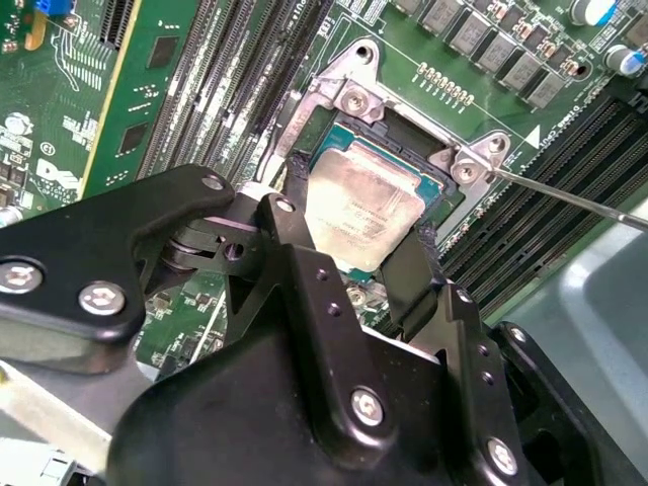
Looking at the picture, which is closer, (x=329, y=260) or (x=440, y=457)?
(x=440, y=457)

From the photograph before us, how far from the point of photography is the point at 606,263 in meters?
0.157

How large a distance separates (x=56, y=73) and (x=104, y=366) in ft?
0.386

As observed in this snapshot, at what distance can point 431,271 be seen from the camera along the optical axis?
12.9 cm

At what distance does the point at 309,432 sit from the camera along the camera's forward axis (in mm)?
61

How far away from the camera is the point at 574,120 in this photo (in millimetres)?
134

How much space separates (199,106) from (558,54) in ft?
0.377

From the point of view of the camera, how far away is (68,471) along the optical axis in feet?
0.697

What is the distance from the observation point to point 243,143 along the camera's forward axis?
14.1 centimetres

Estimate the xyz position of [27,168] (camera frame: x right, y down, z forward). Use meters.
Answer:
(-0.113, -0.028, 0.153)

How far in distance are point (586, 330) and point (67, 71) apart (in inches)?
8.13

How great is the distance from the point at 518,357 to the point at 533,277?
0.253 ft

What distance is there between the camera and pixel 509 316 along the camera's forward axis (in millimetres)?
182

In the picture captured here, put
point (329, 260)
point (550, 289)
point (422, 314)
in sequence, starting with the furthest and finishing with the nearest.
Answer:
point (550, 289) → point (422, 314) → point (329, 260)

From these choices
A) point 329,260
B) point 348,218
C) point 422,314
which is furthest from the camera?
point 348,218

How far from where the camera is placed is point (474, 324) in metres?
0.107

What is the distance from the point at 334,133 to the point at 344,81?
16 mm

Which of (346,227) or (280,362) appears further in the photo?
(346,227)

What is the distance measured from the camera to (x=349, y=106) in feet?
0.424

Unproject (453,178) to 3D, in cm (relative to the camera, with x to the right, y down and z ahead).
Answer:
(4.6, -2.2, 14.2)

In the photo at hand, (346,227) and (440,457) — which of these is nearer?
(440,457)

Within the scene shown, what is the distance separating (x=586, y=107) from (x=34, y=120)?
0.625 feet

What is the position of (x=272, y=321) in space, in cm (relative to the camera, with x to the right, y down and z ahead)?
(-1.0, 1.6, 8.0)
